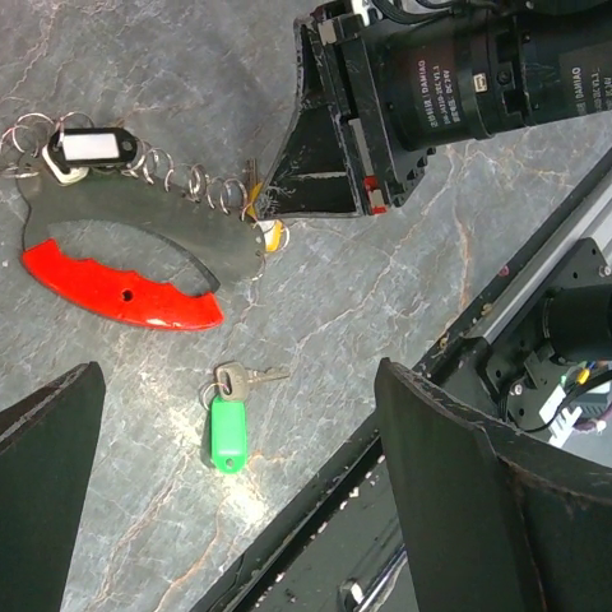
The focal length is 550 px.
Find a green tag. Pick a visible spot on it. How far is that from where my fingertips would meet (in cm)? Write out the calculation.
Where the fingertips would meet: at (239, 376), depth ≈ 14.9 cm
Green tag: at (227, 411), depth ≈ 33.3 cm
Ahead = object depth - fingertip depth = 33.3 - 14.9 = 18.4 cm
Right of the fingertips ≈ -0.9 cm
Down from the fingertips ≈ 4.4 cm
Total distance = sqrt(ahead^2 + right^2 + down^2) = sqrt(18.4^2 + (-0.9)^2 + 4.4^2) = 18.9 cm
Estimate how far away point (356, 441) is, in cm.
38.3
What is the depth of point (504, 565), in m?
0.078
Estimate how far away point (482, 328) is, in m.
0.448
